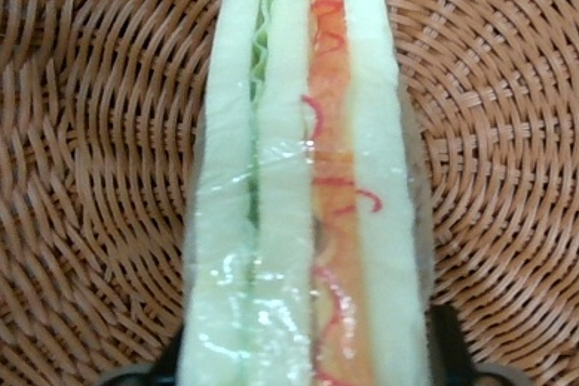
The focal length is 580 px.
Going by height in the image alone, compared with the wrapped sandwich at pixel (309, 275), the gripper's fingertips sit lower.
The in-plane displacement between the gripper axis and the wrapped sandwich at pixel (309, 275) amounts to 0 in left and 1 in up.
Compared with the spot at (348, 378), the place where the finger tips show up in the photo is higher.
